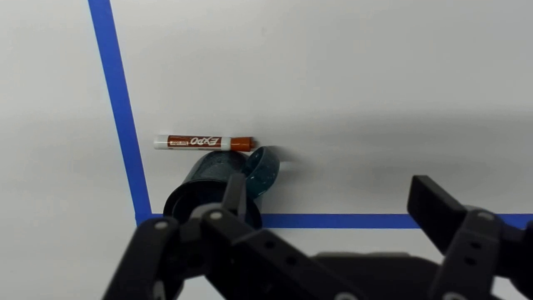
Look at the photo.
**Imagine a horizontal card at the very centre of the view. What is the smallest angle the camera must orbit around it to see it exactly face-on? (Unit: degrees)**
22

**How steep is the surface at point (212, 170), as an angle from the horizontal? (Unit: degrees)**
85

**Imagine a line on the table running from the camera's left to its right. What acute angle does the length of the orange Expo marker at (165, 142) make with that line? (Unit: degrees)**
2

